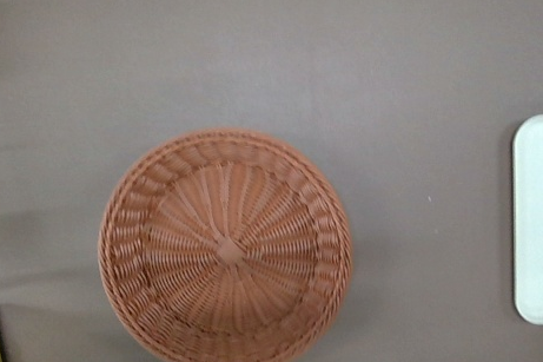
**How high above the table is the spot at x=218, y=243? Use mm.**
Roughly 16 millimetres.

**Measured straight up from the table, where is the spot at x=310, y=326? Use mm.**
Roughly 51 millimetres.

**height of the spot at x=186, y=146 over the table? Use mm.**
Roughly 50 millimetres.

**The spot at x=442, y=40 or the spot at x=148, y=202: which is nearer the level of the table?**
The spot at x=442, y=40.

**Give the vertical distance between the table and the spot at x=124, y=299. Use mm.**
Roughly 45 millimetres.

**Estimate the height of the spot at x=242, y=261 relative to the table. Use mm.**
Roughly 16 millimetres.

